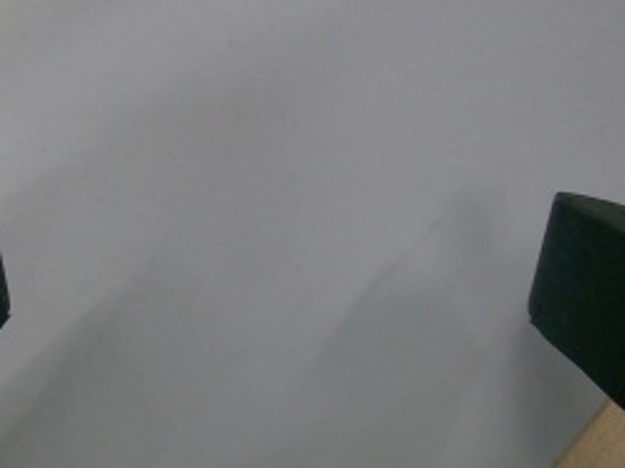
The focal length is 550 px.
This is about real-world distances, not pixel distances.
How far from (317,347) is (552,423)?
45 millimetres

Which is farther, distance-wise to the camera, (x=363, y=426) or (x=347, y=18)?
(x=347, y=18)

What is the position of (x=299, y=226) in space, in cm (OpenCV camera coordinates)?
(-0.3, -0.2, 12.4)

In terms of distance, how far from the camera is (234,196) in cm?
12.6

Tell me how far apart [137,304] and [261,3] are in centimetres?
9.1

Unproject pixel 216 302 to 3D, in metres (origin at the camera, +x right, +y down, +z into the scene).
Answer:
(-0.021, 0.014, 0.115)

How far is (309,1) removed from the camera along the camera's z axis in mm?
152

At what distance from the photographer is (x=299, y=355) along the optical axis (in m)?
0.112

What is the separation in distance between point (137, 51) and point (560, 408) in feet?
0.419

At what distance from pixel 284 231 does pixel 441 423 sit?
0.162 ft

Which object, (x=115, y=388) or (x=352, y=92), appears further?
(x=352, y=92)

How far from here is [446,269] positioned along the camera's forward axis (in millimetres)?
122

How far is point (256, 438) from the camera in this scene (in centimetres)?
10.4

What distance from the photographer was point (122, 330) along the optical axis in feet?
0.363

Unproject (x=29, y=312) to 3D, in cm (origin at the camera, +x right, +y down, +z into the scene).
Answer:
(-6.1, 1.7, 11.0)

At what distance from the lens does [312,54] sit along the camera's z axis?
0.472ft

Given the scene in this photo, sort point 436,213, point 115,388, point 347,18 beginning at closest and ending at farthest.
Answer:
point 115,388 → point 436,213 → point 347,18

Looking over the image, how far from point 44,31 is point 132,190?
61 millimetres

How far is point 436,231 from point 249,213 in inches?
1.62

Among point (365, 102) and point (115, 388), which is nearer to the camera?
point (115, 388)

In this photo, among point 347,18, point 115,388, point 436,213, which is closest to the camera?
point 115,388

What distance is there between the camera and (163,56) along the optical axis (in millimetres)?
142

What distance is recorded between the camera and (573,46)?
0.149 meters
